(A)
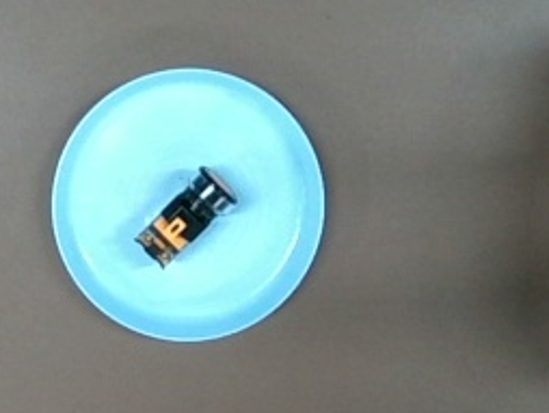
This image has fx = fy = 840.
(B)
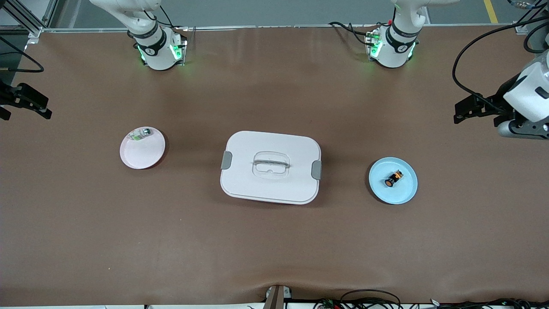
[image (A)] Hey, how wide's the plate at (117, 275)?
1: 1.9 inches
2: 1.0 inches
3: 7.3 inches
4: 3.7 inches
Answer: 3
